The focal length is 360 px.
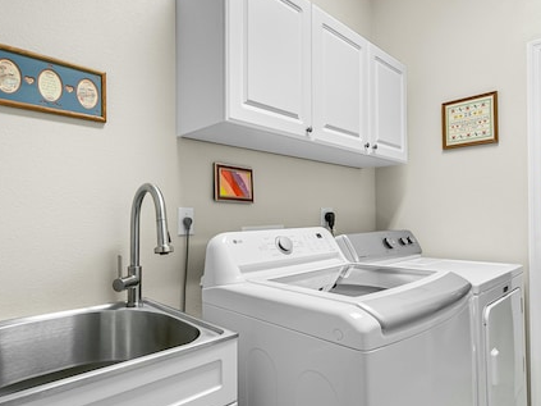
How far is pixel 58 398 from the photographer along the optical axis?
2.16 ft

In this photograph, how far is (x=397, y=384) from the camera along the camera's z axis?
914 millimetres

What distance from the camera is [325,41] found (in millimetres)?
1764

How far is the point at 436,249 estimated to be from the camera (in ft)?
7.75

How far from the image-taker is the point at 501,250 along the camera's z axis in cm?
209

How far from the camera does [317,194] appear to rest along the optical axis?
7.25ft

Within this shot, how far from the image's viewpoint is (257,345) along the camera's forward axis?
113 centimetres

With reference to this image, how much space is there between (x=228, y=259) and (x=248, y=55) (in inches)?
31.0

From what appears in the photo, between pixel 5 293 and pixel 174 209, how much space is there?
65cm

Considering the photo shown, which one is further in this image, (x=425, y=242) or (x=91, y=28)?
(x=425, y=242)

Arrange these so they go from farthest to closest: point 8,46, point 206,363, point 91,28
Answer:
point 91,28 > point 8,46 > point 206,363

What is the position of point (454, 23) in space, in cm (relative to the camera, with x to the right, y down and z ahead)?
(117, -114, 234)

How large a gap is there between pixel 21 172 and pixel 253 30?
0.97m

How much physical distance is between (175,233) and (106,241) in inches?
11.4

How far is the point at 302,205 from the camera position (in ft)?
6.91

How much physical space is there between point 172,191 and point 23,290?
632 millimetres

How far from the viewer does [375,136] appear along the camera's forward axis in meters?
2.08

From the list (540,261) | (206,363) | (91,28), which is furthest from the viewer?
(540,261)

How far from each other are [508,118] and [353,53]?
992 millimetres

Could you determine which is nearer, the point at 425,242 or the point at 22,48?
the point at 22,48

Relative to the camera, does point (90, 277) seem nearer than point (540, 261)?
Yes

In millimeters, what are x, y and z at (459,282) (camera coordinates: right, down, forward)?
(673, 284, 1279)

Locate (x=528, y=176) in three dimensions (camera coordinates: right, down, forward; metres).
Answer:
(1.42, -0.15, 2.00)
